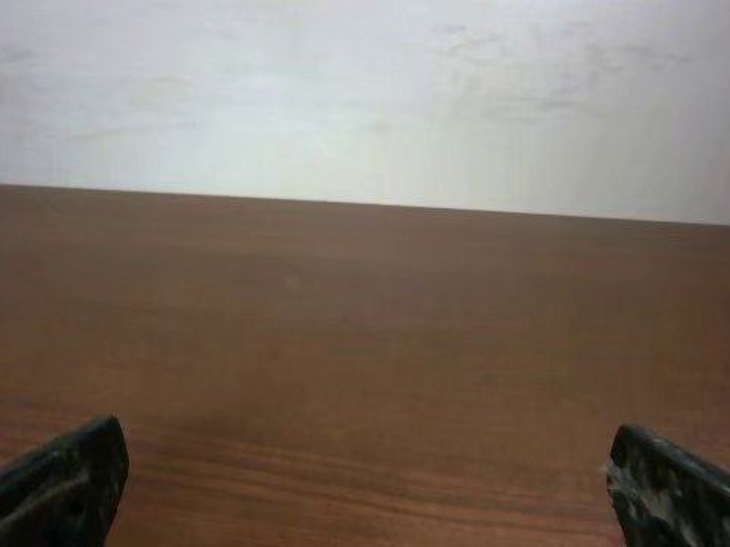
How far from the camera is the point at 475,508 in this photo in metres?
0.268

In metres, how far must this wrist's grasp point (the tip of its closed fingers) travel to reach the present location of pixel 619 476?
0.047

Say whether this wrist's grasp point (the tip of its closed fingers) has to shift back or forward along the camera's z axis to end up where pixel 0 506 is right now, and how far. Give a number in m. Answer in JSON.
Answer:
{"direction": "back", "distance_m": 0.031}

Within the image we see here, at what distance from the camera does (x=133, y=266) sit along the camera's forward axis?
49.8cm

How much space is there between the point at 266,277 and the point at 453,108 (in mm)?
285

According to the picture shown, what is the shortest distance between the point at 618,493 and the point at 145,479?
0.271 meters

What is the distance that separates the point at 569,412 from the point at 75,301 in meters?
0.419

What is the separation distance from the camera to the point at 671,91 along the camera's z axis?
0.516 m

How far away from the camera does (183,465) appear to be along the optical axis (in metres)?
0.293

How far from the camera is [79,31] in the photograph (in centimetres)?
57.9

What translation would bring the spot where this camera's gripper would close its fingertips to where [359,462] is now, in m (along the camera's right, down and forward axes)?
(-0.004, 0.078, 0.199)

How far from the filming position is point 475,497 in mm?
273

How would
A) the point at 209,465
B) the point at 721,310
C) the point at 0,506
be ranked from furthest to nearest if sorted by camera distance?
the point at 721,310, the point at 209,465, the point at 0,506

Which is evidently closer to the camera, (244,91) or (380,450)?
(380,450)

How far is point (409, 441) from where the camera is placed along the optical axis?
30.7 centimetres

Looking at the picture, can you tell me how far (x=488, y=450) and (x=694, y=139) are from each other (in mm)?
452

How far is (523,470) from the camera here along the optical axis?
287 millimetres

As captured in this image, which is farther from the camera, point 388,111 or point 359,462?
point 388,111

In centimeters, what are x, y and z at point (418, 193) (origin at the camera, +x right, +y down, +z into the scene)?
(6.8, -10.0, 61.6)

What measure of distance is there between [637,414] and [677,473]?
0.291m

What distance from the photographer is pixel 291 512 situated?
266 mm

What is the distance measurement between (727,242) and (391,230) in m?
0.375

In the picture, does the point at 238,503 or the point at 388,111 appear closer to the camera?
the point at 238,503

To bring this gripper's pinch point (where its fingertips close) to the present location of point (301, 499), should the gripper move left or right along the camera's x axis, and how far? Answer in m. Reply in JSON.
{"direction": "left", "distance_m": 0.036}

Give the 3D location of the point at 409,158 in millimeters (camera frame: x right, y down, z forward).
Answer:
(54, -139, 596)

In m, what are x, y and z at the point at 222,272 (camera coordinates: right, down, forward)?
(-0.140, -0.001, 0.488)

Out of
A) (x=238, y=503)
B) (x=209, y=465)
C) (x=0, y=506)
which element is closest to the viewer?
(x=0, y=506)
